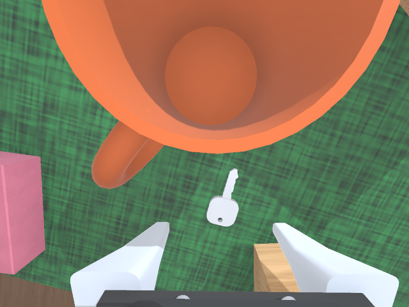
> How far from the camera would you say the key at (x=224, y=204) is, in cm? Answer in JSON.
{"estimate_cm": 13}
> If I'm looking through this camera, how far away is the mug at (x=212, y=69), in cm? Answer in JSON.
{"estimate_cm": 11}
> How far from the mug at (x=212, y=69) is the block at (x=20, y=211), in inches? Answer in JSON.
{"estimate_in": 7}
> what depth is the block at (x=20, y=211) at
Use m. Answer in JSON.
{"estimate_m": 0.12}
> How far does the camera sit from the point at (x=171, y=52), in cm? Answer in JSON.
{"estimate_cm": 11}
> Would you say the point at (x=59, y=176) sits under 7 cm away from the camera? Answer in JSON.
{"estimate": false}
